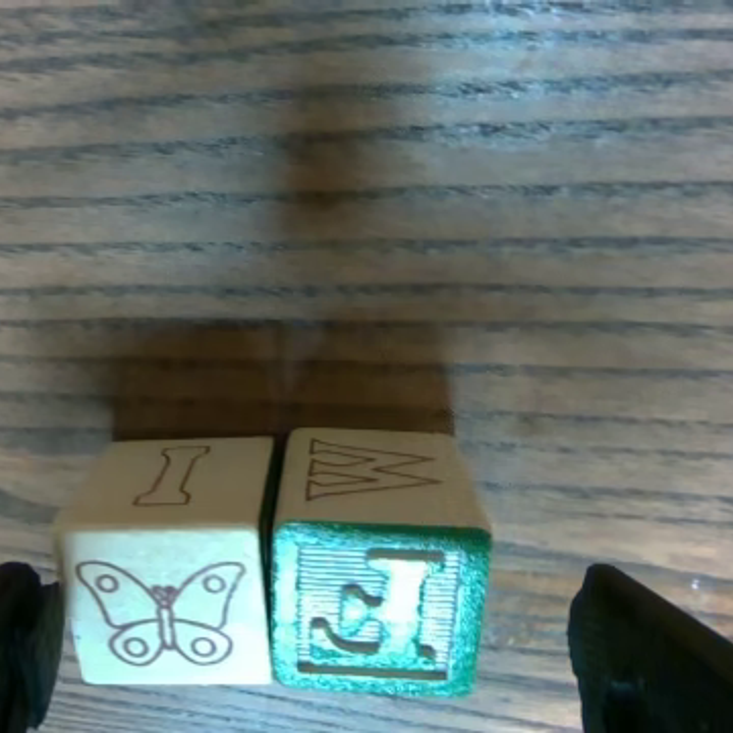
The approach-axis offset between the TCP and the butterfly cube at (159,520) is 5 mm.
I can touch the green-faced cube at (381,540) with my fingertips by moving 13 mm right, 11 mm up and 1 mm forward.
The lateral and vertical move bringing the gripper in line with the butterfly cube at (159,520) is 18 mm left and 11 mm up.
